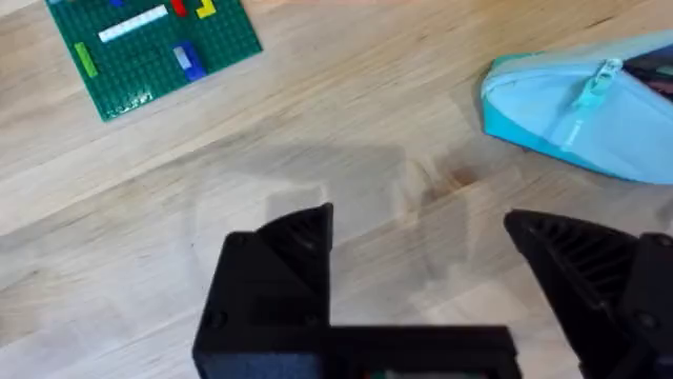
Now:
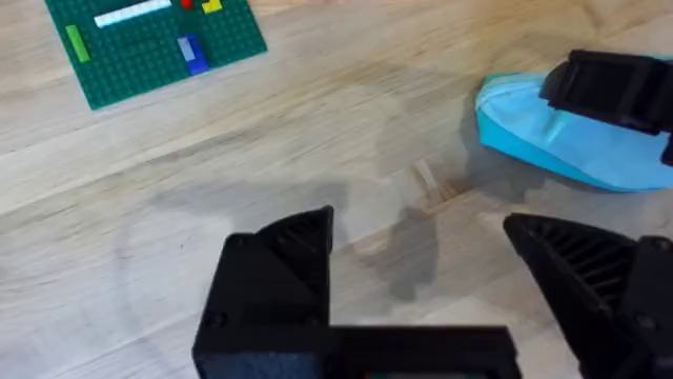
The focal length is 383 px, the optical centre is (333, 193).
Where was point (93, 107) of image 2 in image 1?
[104, 119]
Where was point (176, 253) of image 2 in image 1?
[187, 251]
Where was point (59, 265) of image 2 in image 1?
[87, 265]
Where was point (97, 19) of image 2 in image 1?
[101, 34]
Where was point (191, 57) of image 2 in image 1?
[188, 65]
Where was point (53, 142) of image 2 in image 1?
[73, 154]
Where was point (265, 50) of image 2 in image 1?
[260, 50]
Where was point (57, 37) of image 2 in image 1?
[68, 55]
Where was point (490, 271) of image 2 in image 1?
[497, 262]
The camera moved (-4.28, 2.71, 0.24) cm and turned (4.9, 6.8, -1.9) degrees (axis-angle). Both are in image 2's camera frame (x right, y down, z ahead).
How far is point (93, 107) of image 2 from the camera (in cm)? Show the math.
Match in image 1: (104, 119)
Lens distortion: small
Corrected for the turn = (104, 119) rotated by (-4.9, -6.8, 1.9) degrees = (44, 139)
Shift in x = 44 - 93 = -49 px
Pixels from centre = 44 - 333 = -289 px
Depth = (focal length × move right - pixels from centre × move ahead) / shift = (383 × (-4.28) - (-289) × 0.24) / (-49) = (-1639.24 - (-69.36)) / (-49) = -1569.88 / (-49) = 32.0 cm
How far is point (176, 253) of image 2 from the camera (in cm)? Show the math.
Match in image 1: (187, 251)
Lens distortion: small
Corrected for the turn = (187, 251) rotated by (-4.9, -6.8, 1.9) degrees = (127, 283)
Shift in x = 127 - 176 = -49 px
Pixels from centre = 127 - 333 = -206 px
Depth = (focal length × move right - pixels from centre × move ahead) / shift = (383 × (-4.28) - (-206) × 0.24) / (-49) = (-1639.24 - (-49.44)) / (-49) = -1589.8 / (-49) = 32.4 cm
